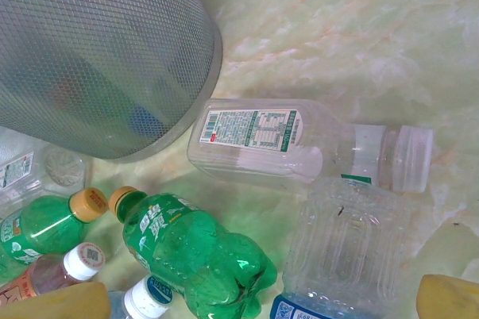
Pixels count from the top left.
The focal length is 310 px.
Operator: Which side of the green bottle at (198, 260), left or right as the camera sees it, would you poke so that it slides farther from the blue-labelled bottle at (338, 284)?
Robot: Right
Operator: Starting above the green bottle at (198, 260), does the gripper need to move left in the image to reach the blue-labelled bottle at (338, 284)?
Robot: No
